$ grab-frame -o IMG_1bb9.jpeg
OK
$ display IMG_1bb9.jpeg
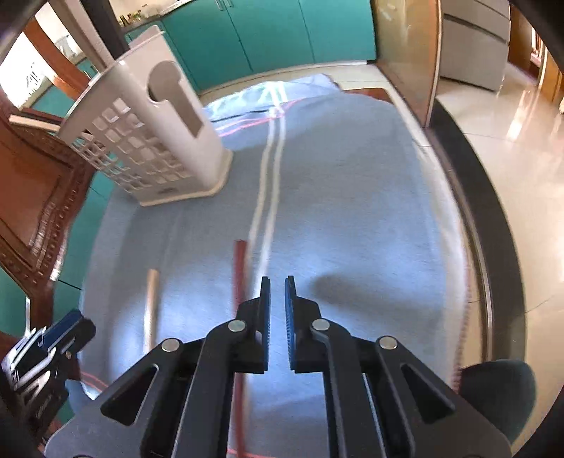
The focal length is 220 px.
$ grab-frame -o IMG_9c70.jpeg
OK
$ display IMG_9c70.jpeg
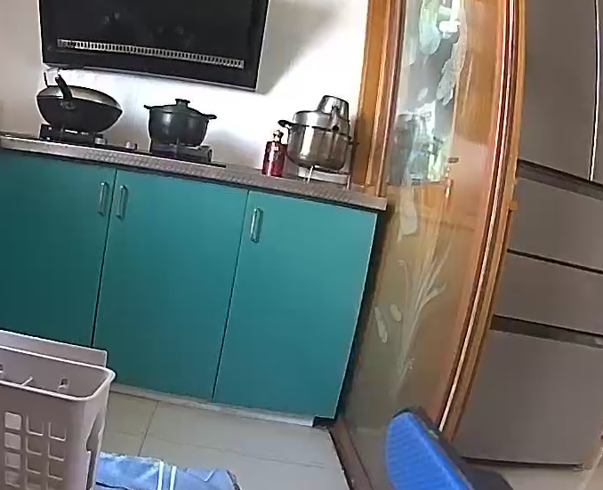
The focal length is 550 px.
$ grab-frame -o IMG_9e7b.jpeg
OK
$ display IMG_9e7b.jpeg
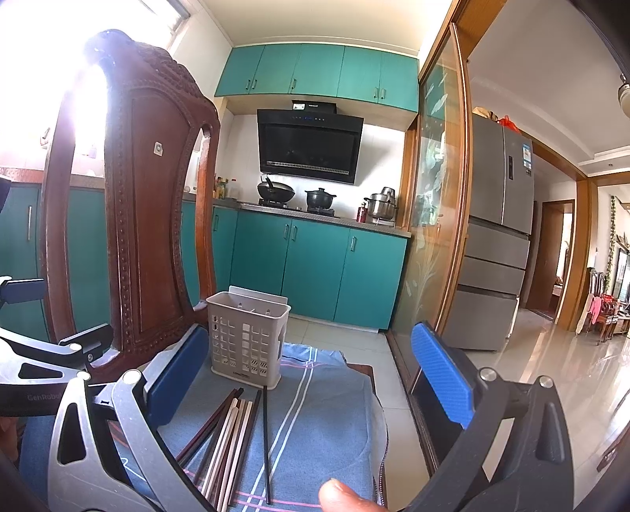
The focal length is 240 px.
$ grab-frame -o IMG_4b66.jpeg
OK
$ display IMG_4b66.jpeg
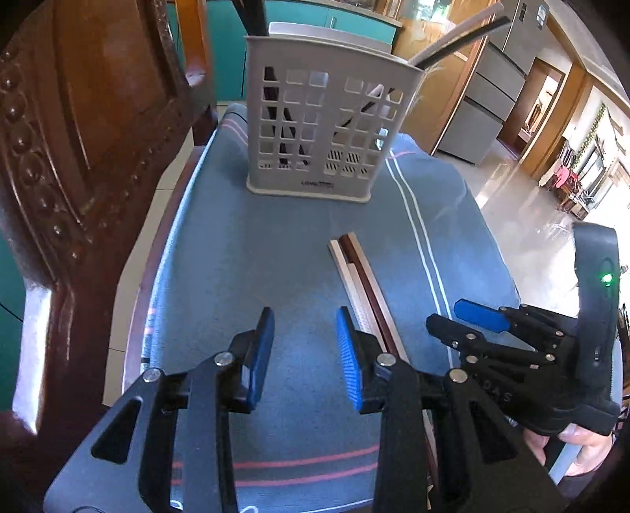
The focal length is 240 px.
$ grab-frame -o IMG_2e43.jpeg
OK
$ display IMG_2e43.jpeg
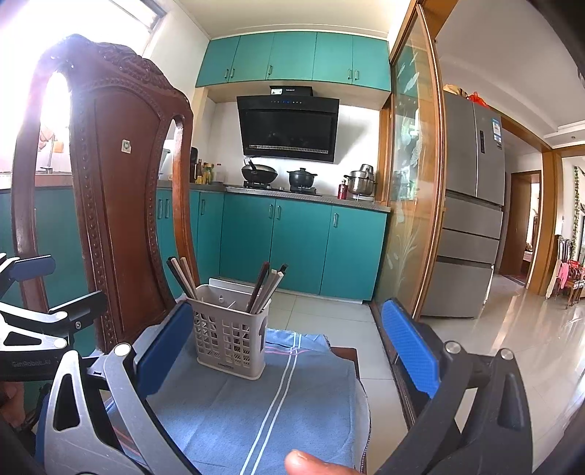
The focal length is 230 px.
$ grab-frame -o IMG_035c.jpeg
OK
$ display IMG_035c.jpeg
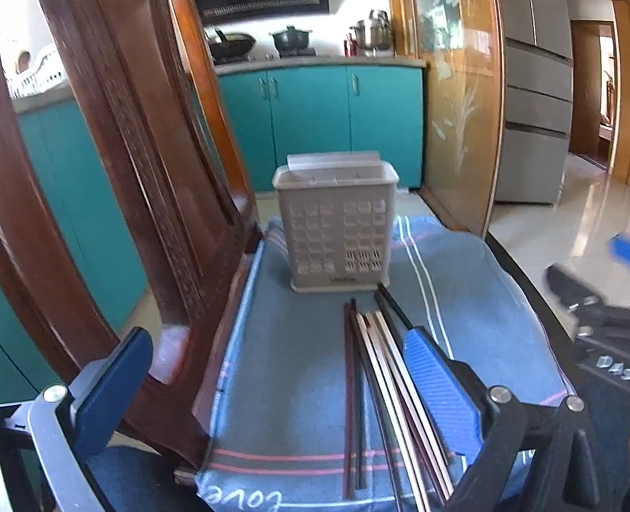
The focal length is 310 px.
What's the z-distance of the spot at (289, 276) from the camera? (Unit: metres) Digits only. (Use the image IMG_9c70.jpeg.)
1.718

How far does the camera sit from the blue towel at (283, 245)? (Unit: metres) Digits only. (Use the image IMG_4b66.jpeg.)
0.194

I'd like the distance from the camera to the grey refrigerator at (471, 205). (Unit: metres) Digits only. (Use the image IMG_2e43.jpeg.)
1.264

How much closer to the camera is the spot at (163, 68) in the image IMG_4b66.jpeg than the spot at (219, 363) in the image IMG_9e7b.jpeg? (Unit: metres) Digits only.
0.282

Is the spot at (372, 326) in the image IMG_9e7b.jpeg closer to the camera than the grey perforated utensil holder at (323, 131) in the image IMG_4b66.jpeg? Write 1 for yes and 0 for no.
0

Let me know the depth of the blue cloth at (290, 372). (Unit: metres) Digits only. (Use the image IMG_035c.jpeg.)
0.299

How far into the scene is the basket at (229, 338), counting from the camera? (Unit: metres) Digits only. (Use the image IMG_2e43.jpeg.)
0.349

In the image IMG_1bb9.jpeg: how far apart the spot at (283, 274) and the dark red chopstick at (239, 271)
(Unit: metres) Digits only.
0.033

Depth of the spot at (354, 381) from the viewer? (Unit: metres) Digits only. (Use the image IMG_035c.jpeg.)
0.289

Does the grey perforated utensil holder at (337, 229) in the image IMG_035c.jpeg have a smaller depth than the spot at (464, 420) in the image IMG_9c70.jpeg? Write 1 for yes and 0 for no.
1

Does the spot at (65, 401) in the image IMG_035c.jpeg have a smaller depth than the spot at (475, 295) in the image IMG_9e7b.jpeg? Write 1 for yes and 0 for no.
1

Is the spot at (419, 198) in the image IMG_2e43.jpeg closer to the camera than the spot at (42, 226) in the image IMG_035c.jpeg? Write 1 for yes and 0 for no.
0

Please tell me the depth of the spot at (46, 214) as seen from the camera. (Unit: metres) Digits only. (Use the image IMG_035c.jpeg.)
0.104

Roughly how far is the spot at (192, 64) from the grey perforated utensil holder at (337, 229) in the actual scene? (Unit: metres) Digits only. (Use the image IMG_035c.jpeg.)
0.304

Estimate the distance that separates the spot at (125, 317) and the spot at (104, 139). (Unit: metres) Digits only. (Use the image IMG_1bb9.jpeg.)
0.168

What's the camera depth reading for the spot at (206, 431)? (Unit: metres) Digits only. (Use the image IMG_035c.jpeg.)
0.229

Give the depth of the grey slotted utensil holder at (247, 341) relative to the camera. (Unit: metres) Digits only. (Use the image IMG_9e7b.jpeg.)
0.385

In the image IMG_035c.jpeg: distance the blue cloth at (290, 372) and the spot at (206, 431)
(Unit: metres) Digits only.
0.104

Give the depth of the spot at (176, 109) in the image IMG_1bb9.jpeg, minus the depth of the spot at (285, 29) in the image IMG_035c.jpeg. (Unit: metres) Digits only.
-1.311

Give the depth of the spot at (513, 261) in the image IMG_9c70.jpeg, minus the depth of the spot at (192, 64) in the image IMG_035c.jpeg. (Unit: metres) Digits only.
1.303

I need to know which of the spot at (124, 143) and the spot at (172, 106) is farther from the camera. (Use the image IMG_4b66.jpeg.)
spot at (172, 106)

